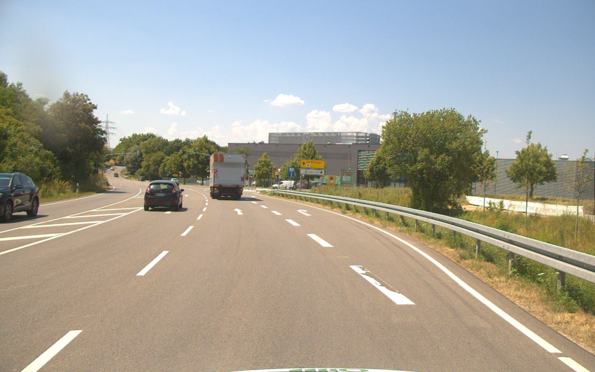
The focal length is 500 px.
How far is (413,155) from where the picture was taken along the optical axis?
116ft

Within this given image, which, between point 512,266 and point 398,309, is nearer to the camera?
point 398,309

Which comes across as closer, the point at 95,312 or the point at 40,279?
the point at 95,312

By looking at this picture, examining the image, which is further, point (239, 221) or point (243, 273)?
point (239, 221)

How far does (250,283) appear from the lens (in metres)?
7.64

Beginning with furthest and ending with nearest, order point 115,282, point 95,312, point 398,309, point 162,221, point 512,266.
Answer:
point 162,221
point 512,266
point 115,282
point 398,309
point 95,312

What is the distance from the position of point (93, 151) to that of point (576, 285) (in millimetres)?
57372

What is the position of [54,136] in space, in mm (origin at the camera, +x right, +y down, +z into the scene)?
(-24521, -4375, 49469)

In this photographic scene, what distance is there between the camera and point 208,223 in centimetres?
1810

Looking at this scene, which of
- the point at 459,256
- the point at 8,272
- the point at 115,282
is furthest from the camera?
the point at 459,256

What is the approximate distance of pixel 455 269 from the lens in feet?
30.9

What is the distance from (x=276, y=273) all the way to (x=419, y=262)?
325 centimetres

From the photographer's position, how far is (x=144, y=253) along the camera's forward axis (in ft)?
34.7

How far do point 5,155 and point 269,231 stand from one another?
29538 millimetres

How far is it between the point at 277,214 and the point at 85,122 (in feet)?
138

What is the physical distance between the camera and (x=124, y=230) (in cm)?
1515

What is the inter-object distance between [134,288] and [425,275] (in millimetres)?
4803

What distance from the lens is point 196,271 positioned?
27.8 ft

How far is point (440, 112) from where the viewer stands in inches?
1410

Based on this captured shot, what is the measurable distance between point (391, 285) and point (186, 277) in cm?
325

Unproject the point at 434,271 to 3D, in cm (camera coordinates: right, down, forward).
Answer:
(241, 154, 914)

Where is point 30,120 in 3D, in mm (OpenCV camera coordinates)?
(-26325, -5800, 48436)

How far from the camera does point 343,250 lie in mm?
11622
